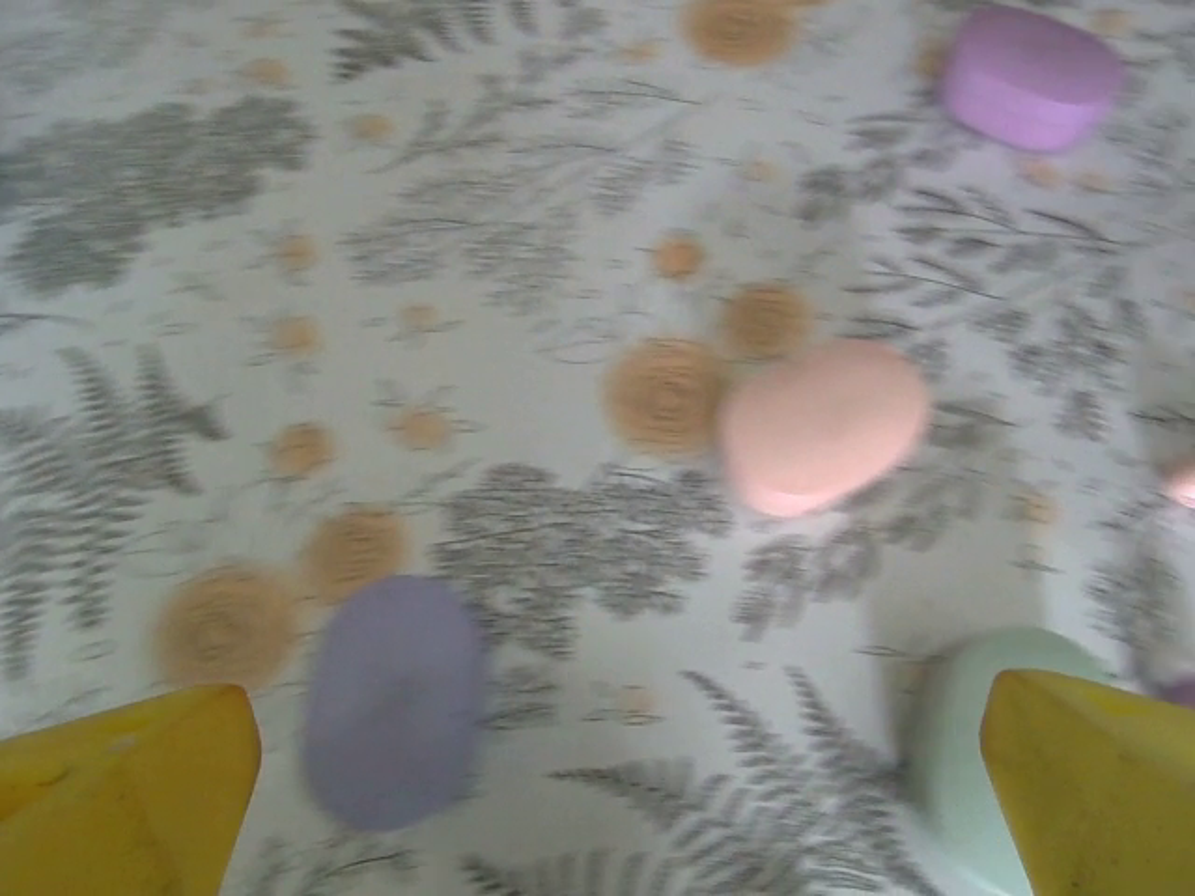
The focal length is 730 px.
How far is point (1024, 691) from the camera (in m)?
0.088
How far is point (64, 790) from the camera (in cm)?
6.5
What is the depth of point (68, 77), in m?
0.299
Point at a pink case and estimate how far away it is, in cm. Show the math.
Position in the image: (1031, 79)
Opposite edges: (953, 50), (1105, 111)
Size in the image = sqrt((1105 - 953)^2 + (111 - 50)^2) = 164 px
Real size ≈ 5.4 cm
Depth = focal length * real size / size in the image = 730 * 5.4 / 164 = 24.0 cm
